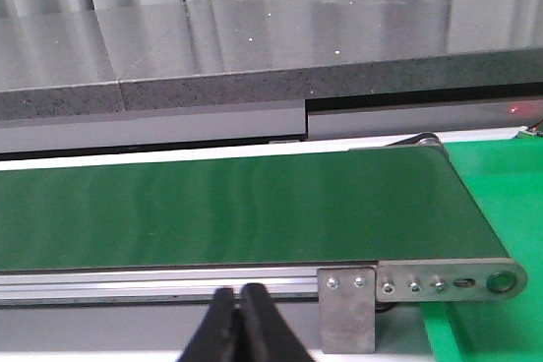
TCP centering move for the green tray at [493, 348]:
right by 15.6 cm; down by 12.8 cm
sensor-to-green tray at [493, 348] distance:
30.3 cm
